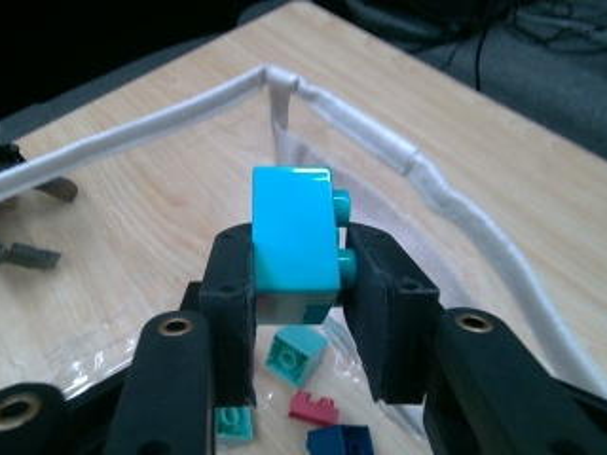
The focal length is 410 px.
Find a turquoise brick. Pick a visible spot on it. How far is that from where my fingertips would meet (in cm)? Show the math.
Where the fingertips would meet: pixel (297, 251), depth ~ 11.2 cm
Turquoise brick: pixel (296, 345), depth ~ 29.0 cm
Forward = object depth - fingertip depth = 29.0 - 11.2 = 17.8 cm
Right of the fingertips ~ 1.4 cm
Down from the fingertips ~ 7.7 cm
Straight-line distance = sqrt(forward**2 + right**2 + down**2) = sqrt(17.8**2 + 1.4**2 + 7.7**2) = 19.4 cm
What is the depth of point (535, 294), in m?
0.120
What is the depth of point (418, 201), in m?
0.389
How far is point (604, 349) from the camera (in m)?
0.302
